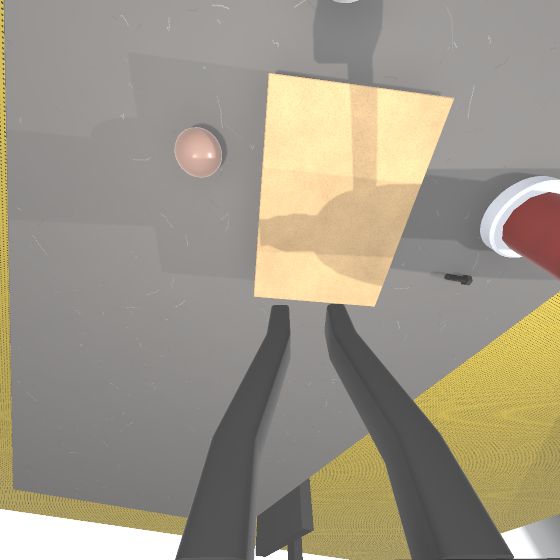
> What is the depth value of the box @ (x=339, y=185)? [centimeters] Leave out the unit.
24.3
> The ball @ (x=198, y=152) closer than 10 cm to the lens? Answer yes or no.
No.
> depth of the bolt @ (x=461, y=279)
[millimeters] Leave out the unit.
350
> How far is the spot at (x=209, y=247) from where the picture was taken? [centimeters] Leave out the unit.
33.3
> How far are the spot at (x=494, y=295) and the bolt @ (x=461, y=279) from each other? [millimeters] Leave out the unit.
72
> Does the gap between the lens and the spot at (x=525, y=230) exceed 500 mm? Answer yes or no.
No.
